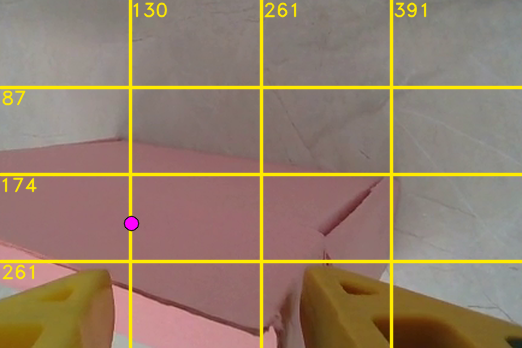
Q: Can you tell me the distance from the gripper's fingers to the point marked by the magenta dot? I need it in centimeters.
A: approx. 4.3 centimeters
